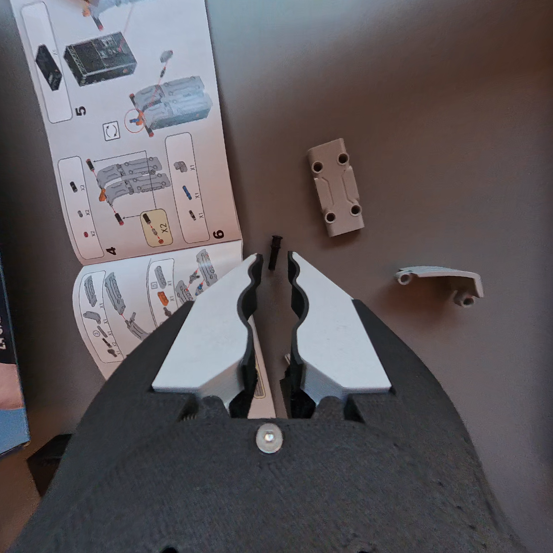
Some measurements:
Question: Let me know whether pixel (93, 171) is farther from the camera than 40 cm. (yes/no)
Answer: No

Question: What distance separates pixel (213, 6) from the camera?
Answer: 14.2 cm

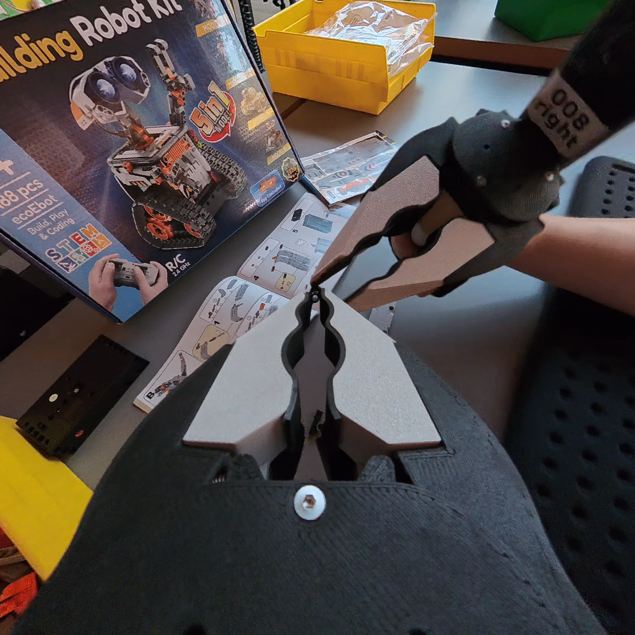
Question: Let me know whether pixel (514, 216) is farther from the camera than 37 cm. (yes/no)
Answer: No

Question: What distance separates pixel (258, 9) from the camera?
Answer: 273.8 cm

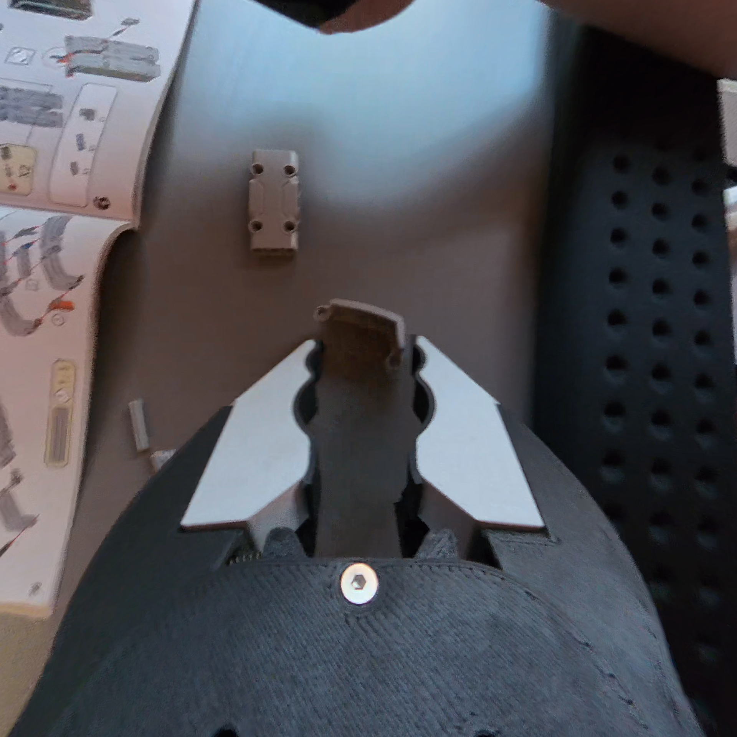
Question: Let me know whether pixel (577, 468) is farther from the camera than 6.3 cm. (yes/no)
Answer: Yes

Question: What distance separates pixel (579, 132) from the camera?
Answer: 16.7 cm

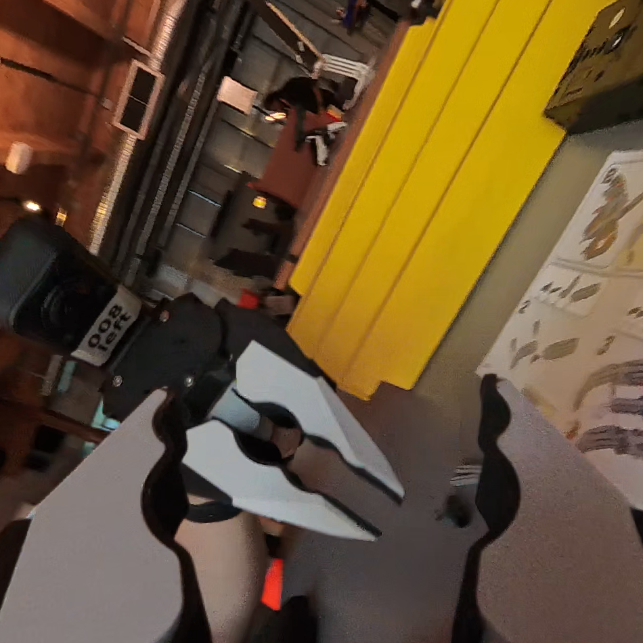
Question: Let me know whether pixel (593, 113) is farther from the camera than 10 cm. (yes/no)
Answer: Yes

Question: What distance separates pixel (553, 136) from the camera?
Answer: 35.6 cm

